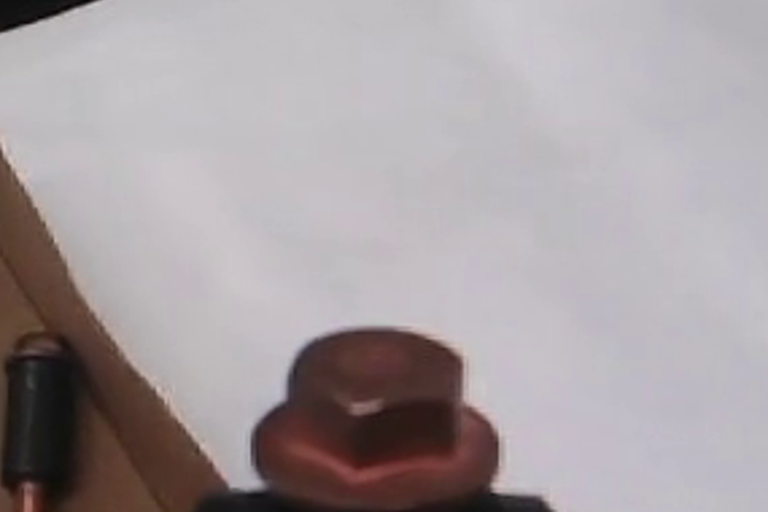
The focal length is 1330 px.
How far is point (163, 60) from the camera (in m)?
0.50
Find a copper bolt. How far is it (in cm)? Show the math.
Position in the image: (375, 429)
Edges: (265, 420), (483, 420)
Size in the image = 483 - 265 = 218 px
Physical size ≈ 1.8 cm
Distance = focal length · physical size / size in the image = 1330 · 1.8 / 218 = 11.0 cm
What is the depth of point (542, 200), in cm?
48.7
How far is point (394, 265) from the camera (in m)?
0.45
